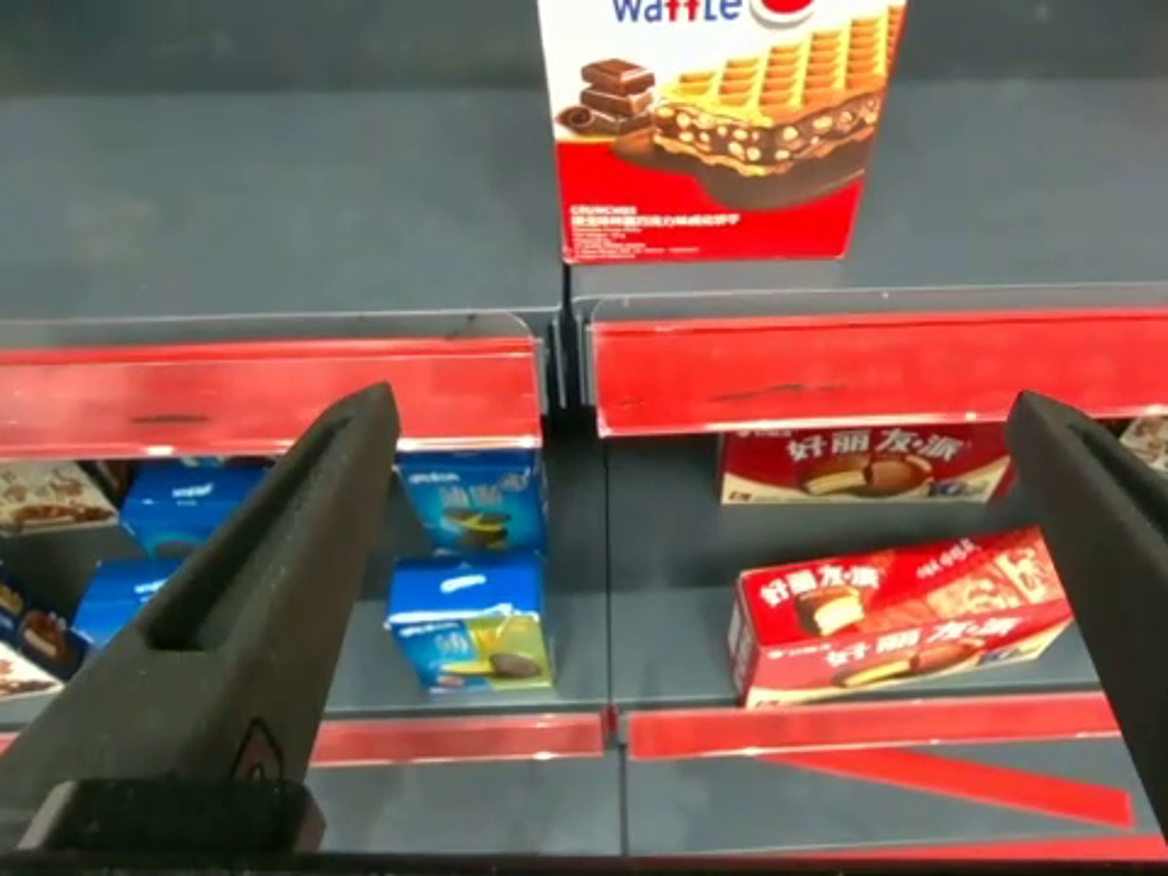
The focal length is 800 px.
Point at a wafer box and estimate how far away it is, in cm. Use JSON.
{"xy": [716, 93], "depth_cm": 22.9}
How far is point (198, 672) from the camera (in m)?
0.07
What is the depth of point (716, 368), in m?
0.28
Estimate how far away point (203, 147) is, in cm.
32.5
